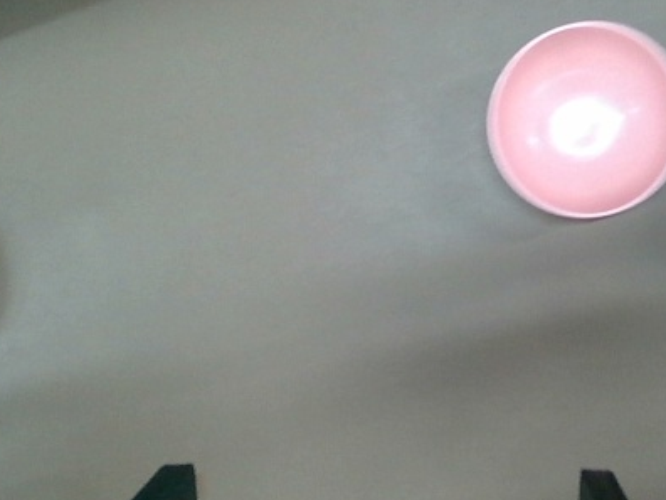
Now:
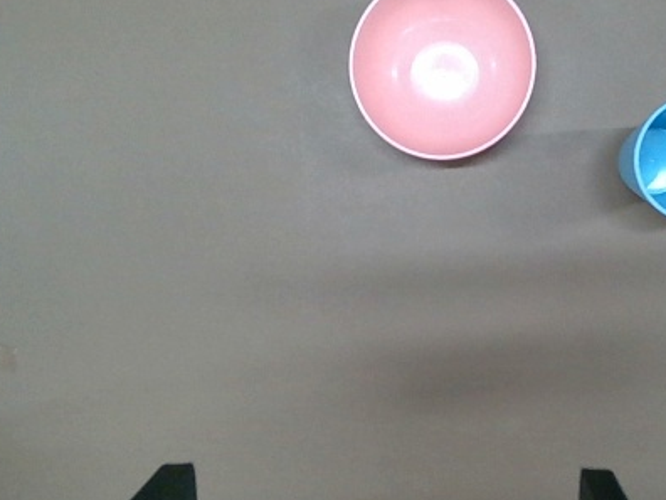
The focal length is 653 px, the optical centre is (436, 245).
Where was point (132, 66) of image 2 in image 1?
[266, 182]
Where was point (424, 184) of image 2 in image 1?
[579, 240]
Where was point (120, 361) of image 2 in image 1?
[305, 472]
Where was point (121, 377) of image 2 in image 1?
[309, 488]
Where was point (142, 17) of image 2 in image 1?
[267, 132]
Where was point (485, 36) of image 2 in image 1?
[618, 80]
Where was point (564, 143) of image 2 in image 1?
out of view
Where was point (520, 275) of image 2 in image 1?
out of view
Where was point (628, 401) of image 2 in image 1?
out of view
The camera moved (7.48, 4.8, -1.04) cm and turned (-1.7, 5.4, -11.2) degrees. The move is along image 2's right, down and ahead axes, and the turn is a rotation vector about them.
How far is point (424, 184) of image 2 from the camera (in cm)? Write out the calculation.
Match in image 1: (579, 240)
Lens distortion: small
Corrected for the turn = (579, 240) rotated by (1.7, -5.4, 11.2) degrees = (516, 242)
Disparity in x = 516 - 424 = 92 px
Pixels from centre = 516 - 436 = 80 px
Depth = (focal length * move right - pixels from centre * move ahead) / disparity = (653 * 7.48 - 80 * (-1.04)) / 92 = (4884.44 - (-83.2)) / 92 = 4967.64 / 92 = 54.0 cm
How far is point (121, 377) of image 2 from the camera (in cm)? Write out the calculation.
Match in image 1: (309, 488)
Lens distortion: small
Corrected for the turn = (309, 488) rotated by (1.7, -5.4, 11.2) degrees = (202, 437)
Disparity in x = 202 - 121 = 81 px
Pixels from centre = 202 - 436 = -234 px
Depth = (focal length * move right - pixels from centre * move ahead) / disparity = (653 * 7.48 - (-234) * (-1.04)) / 81 = (4884.44 - 243.36) / 81 = 4641.08 / 81 = 57.3 cm
